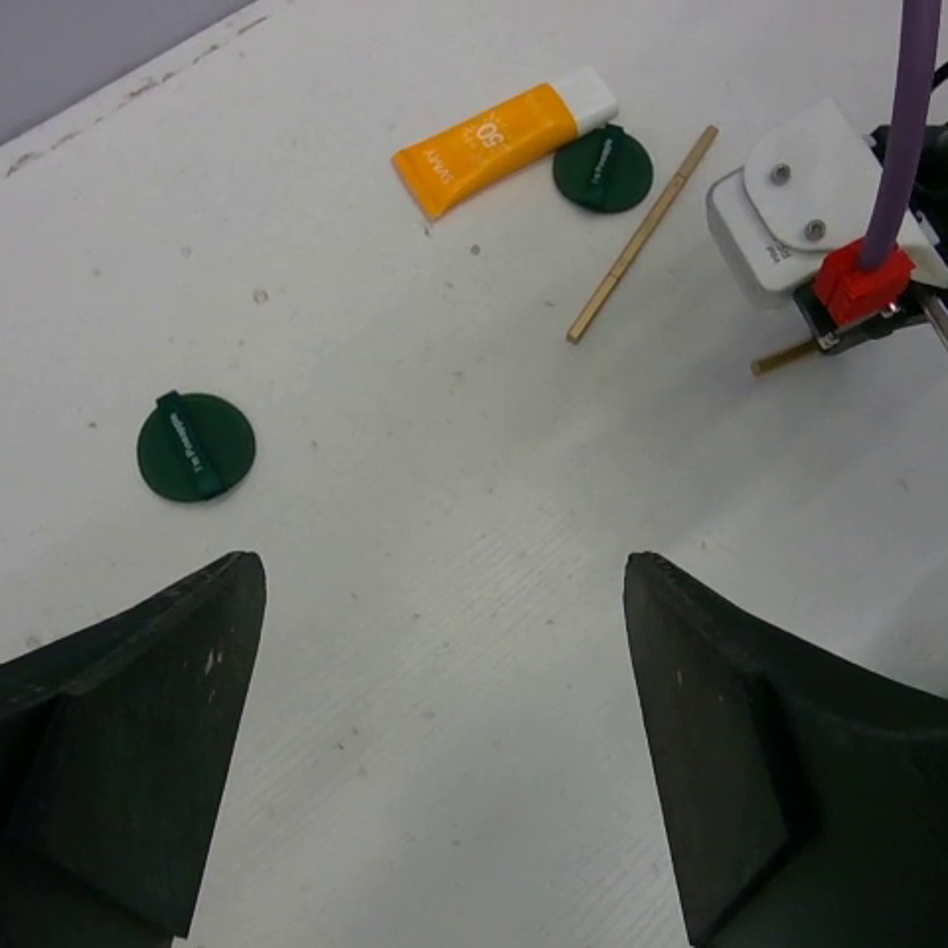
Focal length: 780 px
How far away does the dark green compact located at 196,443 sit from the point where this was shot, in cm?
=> 33.8 cm.
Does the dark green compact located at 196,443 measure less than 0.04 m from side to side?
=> No.
